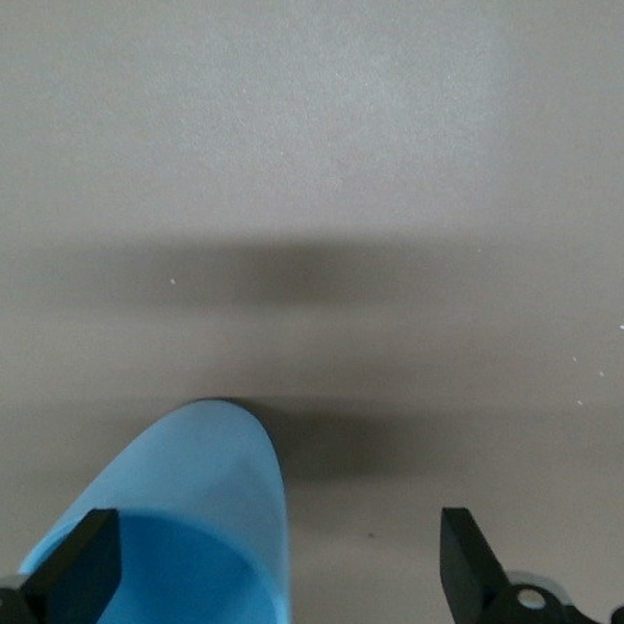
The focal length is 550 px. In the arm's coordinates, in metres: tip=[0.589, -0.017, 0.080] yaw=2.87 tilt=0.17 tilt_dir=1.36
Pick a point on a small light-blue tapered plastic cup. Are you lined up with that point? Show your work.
Small light-blue tapered plastic cup: at (194, 489)
Spot straight below the gripper: (291, 397)
Error right in the image ≈ -0.027 m
Error up in the image ≈ 0.008 m, after correcting for the viewing angle (in raw pixels, the point is below the landing spot)
Image right, in the arm's axes = (cos(yaw), sin(yaw)) = (cos(2.87), sin(2.87)) = (-0.963, 0.268)
Image up, in the arm's axes = (-sin(yaw), cos(yaw)) = (-0.268, -0.963)
Move = error right × image right + error up × image up = -0.027 × (-0.963, 0.268) + 0.008 × (-0.268, -0.963) = (0.024, -0.015) m
New position = tip + move = (0.589, -0.017) + (0.024, -0.015) = (0.613, -0.032) m
Distance to move = √(0.024² + (-0.015)²) = 0.028 m
Lined up (within 0.02 m)? 0.028 ≥ 0.02, so no
